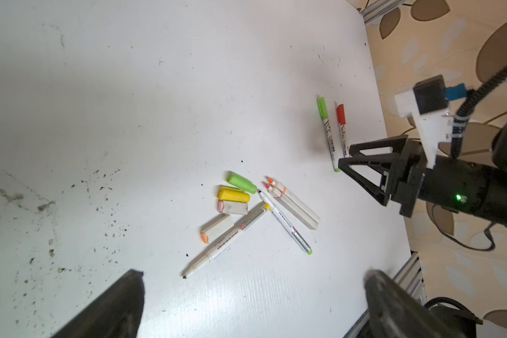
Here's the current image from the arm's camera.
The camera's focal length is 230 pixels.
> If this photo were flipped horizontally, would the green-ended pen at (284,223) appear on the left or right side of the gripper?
left
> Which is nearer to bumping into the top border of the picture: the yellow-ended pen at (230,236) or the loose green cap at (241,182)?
the loose green cap
